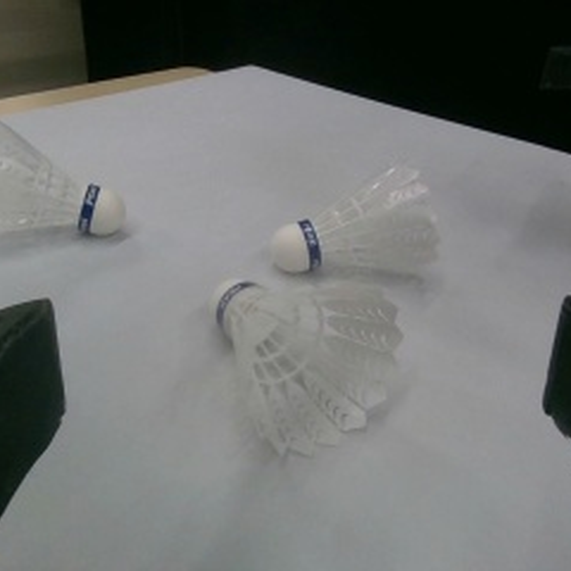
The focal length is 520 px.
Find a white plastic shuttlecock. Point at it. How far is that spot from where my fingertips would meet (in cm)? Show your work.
Where the fingertips would meet: at (294, 320), depth ≈ 11.4 cm
White plastic shuttlecock: at (293, 324), depth ≈ 20.1 cm
Forward = object depth - fingertip depth = 20.1 - 11.4 = 8.7 cm
Right of the fingertips ≈ 0.7 cm
Down from the fingertips ≈ 0.8 cm
Total distance = sqrt(forward^2 + right^2 + down^2) = sqrt(8.7^2 + 0.7^2 + 0.8^2) = 8.8 cm
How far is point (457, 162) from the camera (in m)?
0.438
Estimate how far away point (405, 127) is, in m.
0.499
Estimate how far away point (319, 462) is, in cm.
18.2
